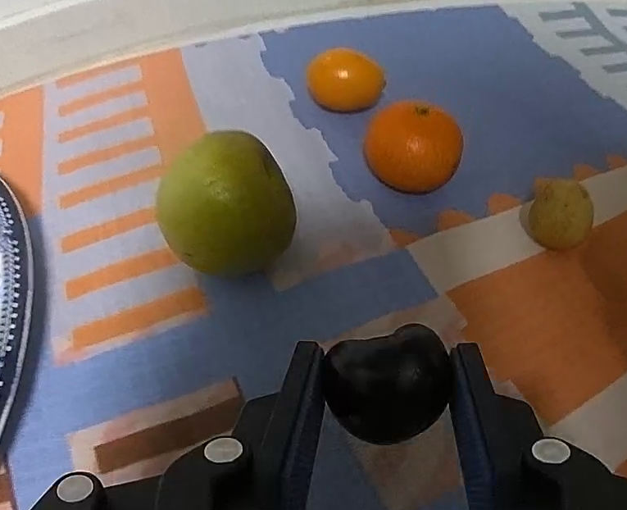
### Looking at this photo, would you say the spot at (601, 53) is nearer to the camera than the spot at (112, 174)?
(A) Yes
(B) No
B

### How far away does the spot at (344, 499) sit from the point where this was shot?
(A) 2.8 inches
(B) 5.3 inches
B

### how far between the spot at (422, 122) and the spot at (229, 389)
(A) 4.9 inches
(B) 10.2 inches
A

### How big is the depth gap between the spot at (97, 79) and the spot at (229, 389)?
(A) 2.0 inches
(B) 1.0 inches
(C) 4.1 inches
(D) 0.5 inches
C

